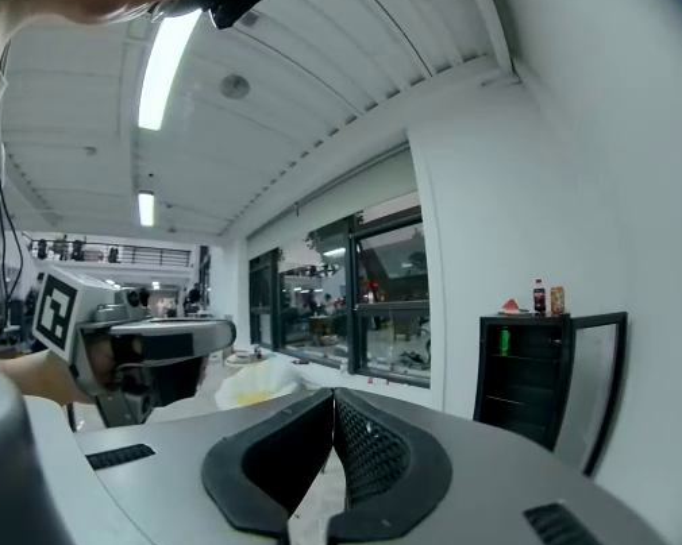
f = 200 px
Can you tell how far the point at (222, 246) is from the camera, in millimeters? about 3996 mm
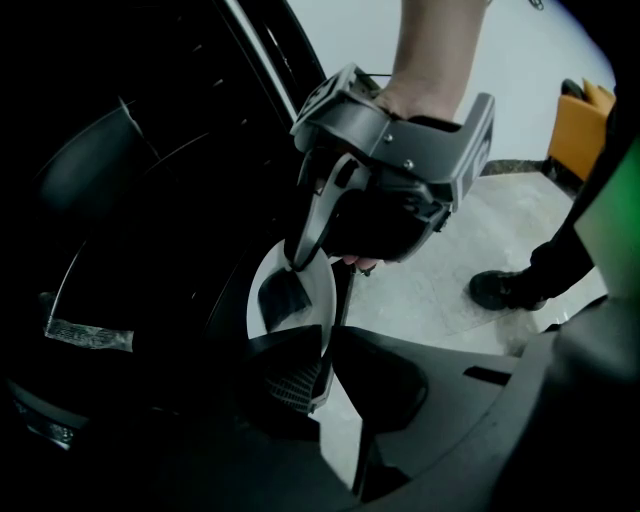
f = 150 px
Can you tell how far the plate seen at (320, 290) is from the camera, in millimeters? about 113 mm
